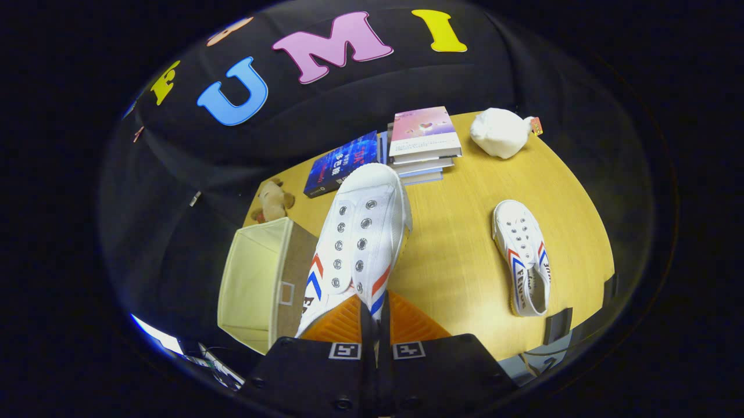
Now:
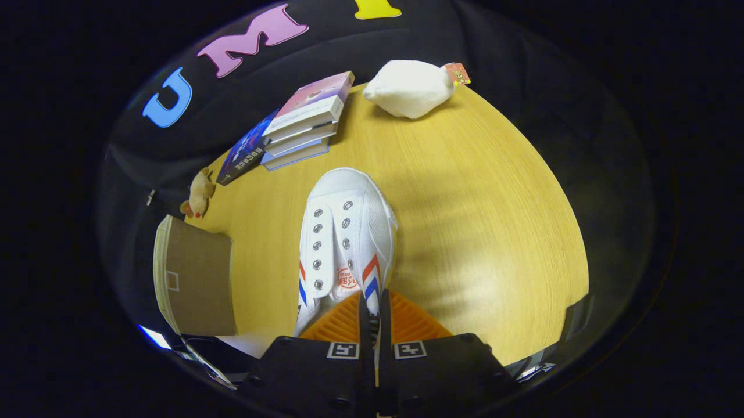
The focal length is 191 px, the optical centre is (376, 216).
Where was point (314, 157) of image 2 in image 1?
[431, 181]
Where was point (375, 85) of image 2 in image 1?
[480, 127]
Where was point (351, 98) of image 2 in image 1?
hidden
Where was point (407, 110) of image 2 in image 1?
[503, 152]
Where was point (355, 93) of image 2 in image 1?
hidden
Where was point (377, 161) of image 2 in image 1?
[489, 190]
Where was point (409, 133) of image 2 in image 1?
[503, 169]
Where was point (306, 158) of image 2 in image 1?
[421, 181]
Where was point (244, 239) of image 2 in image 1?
hidden
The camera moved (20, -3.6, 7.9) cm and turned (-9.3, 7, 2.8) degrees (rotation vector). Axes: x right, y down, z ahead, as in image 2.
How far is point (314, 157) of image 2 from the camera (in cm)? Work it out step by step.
In image 1: (431, 181)
Lens distortion: too large to triangulate
Depth by eye ≈ 36.4 cm
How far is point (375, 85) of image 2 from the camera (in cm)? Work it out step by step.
In image 1: (480, 127)
Lens distortion: too large to triangulate
Depth by eye ≈ 26.0 cm
